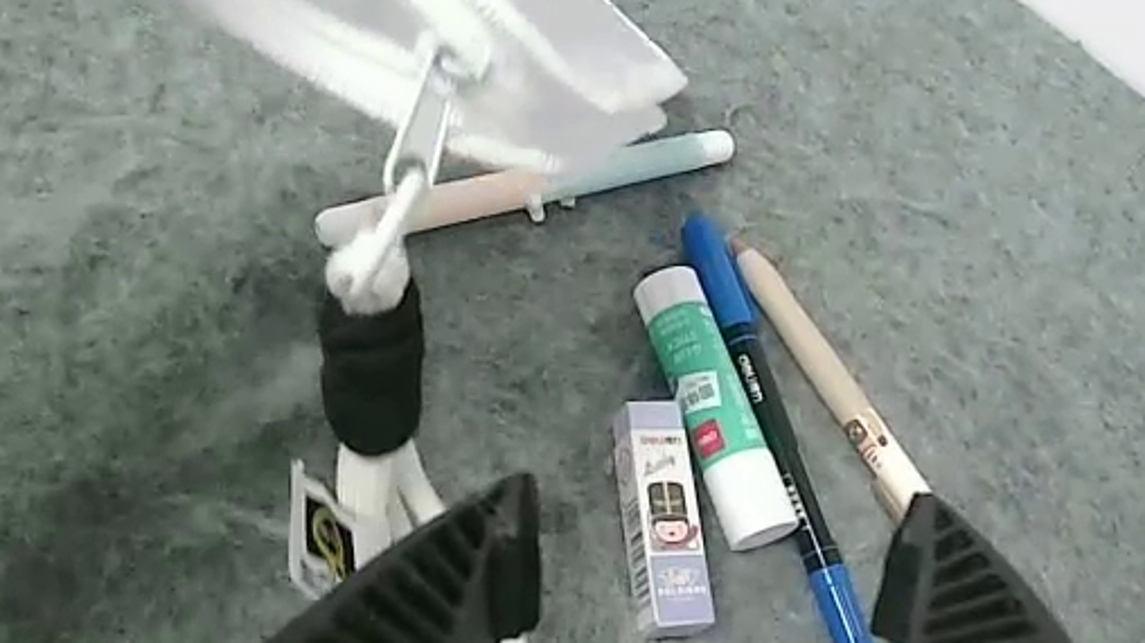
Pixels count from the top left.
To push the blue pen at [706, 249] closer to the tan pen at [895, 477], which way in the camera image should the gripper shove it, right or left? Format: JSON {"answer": "right"}
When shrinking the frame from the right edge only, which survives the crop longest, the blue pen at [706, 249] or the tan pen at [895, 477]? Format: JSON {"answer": "the blue pen"}
